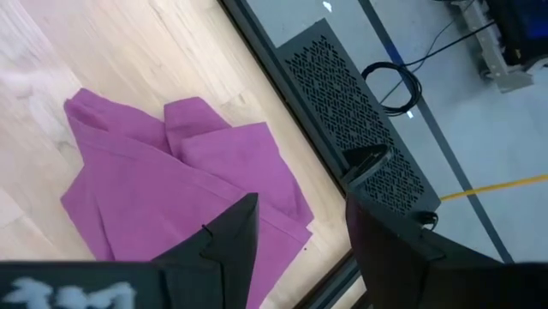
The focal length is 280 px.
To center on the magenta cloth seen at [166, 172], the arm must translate left.
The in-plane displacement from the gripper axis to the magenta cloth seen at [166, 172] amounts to 0.102 metres to the left and 0.039 metres down.
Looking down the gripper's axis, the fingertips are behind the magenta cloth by 0.117 metres.
